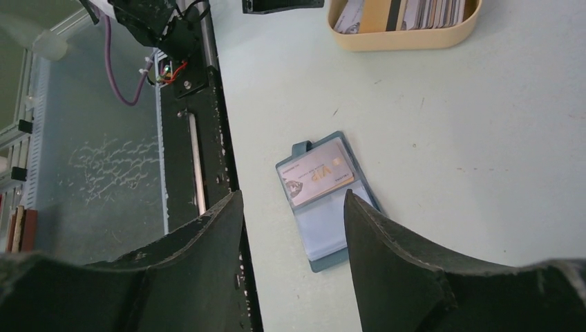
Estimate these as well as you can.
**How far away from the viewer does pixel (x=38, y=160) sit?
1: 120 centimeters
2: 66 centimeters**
2

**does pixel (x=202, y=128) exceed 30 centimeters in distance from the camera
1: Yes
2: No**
1

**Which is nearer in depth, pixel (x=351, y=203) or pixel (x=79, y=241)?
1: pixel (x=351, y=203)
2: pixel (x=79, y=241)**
1

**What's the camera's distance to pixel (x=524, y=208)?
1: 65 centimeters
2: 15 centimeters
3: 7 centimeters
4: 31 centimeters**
4

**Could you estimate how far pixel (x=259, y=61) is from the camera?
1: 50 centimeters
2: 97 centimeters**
1

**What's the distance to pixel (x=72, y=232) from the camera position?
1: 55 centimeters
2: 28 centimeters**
1

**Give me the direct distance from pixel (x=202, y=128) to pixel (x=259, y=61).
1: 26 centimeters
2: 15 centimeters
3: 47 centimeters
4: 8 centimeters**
2

